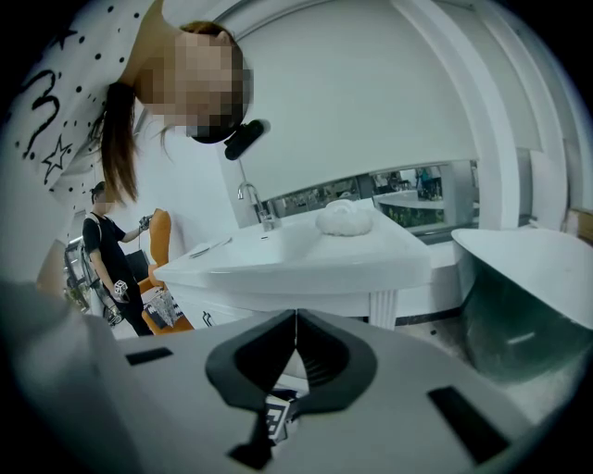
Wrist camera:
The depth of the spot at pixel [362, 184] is 739mm.
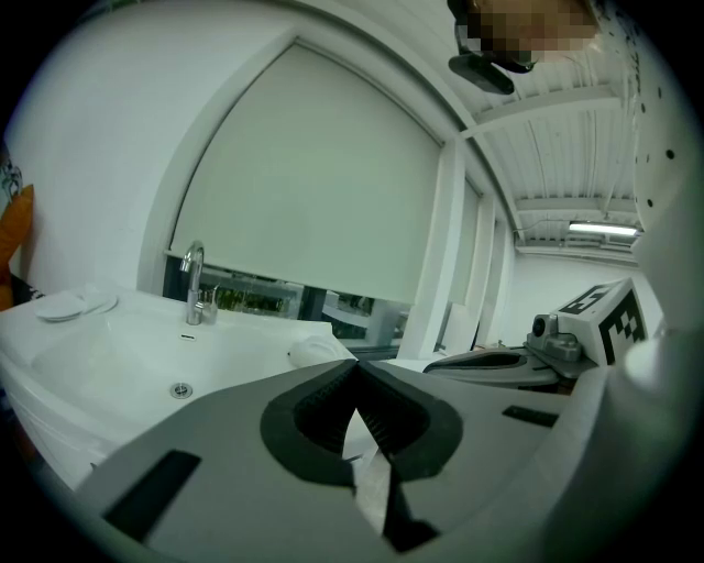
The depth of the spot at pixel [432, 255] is 1250mm.
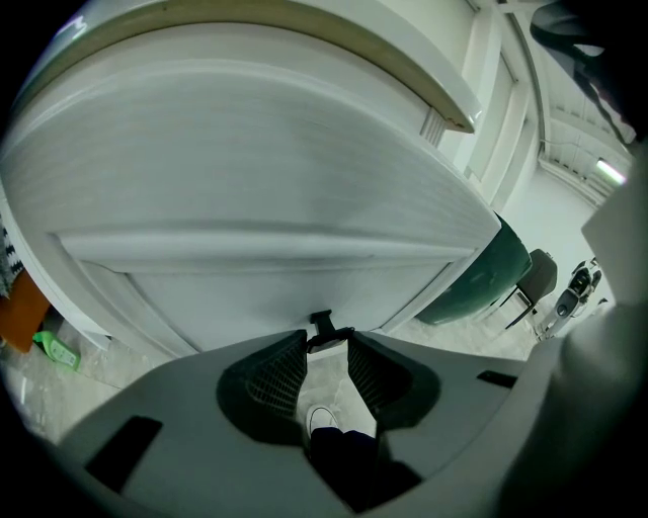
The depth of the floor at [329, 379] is 468mm.
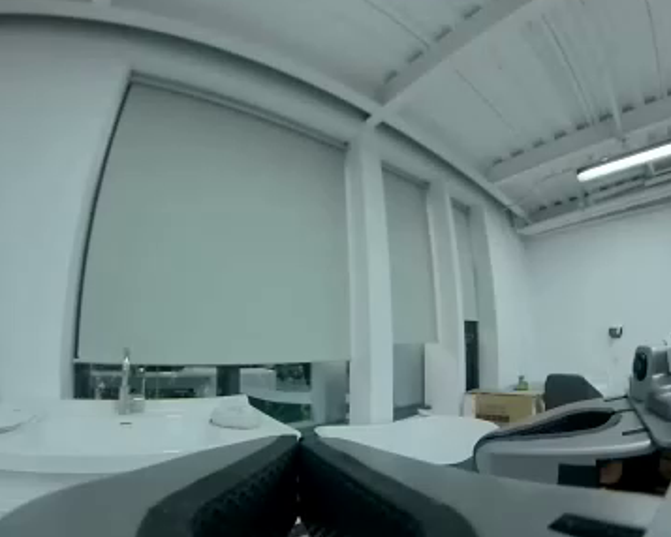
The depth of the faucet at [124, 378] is 791mm.
